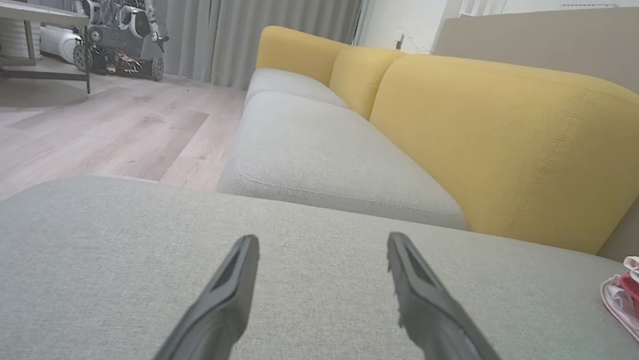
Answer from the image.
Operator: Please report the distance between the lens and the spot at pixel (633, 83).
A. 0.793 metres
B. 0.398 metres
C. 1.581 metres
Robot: A.
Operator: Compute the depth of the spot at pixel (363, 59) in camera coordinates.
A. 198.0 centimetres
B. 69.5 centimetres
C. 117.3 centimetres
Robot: A.
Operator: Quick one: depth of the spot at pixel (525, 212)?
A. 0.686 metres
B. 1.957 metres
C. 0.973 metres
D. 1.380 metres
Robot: A.
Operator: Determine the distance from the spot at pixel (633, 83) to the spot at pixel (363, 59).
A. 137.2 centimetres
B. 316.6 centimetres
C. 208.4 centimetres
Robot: A.
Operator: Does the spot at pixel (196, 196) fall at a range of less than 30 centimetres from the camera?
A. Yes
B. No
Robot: B.
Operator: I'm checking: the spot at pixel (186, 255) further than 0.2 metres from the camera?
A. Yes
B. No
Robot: A.
